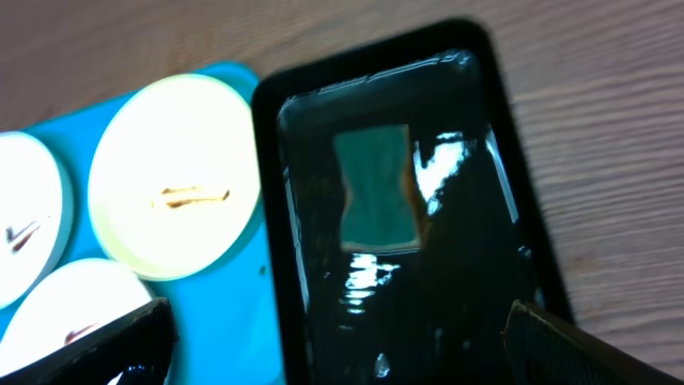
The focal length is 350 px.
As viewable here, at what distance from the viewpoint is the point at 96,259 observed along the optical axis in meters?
0.342

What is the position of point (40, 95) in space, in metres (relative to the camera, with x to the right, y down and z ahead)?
(-0.356, -0.114, 0.409)

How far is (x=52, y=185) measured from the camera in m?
0.366

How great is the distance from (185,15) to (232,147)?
0.558 feet

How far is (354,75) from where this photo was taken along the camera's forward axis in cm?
28.8

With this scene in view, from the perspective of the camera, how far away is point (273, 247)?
0.261m

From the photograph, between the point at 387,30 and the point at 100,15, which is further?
the point at 100,15

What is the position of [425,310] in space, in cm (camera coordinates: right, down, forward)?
(6.4, 8.7, 25.3)

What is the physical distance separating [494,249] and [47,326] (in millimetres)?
414

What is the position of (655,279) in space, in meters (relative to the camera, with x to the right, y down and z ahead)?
(0.205, 0.057, 0.223)

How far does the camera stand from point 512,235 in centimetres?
24.6

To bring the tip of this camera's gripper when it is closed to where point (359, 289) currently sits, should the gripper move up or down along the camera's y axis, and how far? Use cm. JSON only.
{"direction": "down", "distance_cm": 4.1}

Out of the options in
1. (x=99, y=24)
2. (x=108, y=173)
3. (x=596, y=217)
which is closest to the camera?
(x=596, y=217)

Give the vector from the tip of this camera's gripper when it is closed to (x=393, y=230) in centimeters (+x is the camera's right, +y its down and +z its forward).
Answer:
(4.3, -0.4, 17.4)

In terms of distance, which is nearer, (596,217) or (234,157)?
(596,217)

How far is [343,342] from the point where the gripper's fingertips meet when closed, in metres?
0.188

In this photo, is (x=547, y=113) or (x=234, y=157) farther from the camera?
(x=234, y=157)

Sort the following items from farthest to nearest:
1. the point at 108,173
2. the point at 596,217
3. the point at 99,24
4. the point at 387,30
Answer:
the point at 99,24 > the point at 108,173 > the point at 387,30 > the point at 596,217

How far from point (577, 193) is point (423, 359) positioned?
161mm

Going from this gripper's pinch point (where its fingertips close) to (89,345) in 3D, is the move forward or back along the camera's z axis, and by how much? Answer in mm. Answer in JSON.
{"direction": "back", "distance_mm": 28}

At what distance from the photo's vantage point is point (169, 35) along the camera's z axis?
1.215 feet

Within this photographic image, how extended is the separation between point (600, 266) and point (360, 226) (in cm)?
16.7

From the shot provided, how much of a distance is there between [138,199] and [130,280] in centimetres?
7.7

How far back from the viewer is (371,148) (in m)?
0.284

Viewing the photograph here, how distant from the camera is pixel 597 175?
24.2 centimetres

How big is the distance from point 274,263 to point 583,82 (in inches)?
10.44

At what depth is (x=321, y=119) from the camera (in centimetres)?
29.9
